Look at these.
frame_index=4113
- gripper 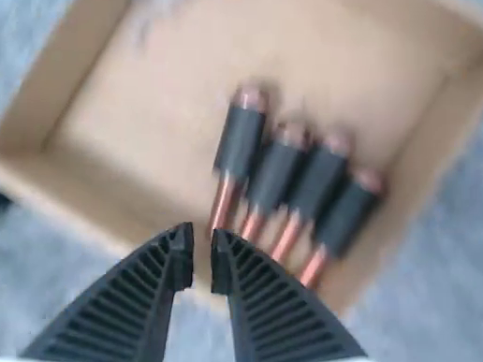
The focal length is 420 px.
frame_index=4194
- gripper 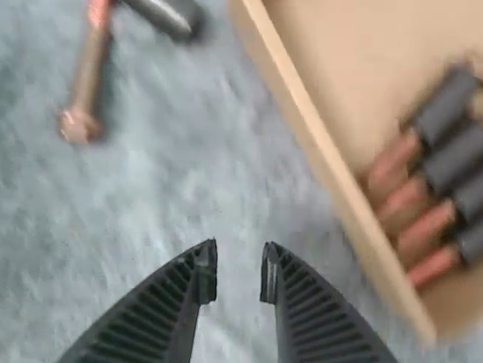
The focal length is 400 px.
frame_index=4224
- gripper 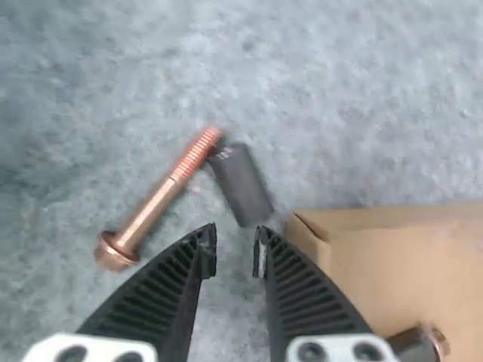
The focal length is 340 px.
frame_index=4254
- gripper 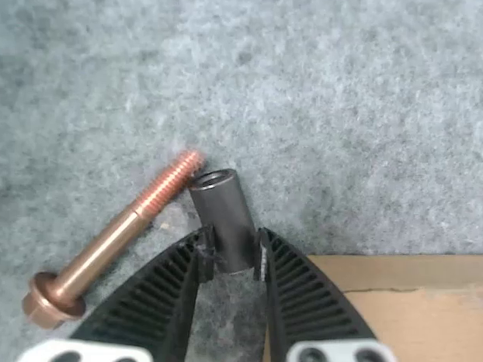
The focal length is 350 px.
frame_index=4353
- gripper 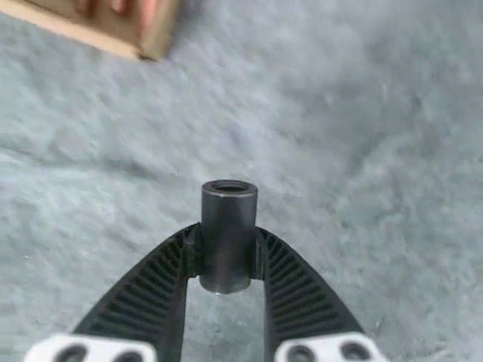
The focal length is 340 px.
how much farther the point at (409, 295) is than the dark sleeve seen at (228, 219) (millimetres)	104
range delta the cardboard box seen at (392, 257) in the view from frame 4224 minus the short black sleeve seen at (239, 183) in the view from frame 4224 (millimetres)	42
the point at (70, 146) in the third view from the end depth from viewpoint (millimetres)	146
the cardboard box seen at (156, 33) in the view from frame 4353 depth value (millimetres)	165
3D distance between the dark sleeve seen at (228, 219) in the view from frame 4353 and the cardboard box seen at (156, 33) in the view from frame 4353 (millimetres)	107
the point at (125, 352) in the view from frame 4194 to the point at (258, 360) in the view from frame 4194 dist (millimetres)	116
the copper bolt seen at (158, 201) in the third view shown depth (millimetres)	150
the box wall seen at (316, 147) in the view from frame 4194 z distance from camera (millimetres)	150
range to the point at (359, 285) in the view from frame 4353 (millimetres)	214
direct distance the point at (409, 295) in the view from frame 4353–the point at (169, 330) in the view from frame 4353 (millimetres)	183
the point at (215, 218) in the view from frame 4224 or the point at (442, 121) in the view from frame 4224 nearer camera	point at (215, 218) in the view from frame 4224
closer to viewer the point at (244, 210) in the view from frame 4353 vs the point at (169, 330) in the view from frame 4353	point at (169, 330) in the view from frame 4353
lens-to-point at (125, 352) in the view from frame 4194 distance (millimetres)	84
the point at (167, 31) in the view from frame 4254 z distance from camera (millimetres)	127
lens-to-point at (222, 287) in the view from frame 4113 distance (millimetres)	121
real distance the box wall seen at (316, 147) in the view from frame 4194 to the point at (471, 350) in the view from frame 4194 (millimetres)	137
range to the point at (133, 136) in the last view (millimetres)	194
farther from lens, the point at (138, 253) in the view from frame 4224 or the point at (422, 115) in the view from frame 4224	point at (422, 115) in the view from frame 4224
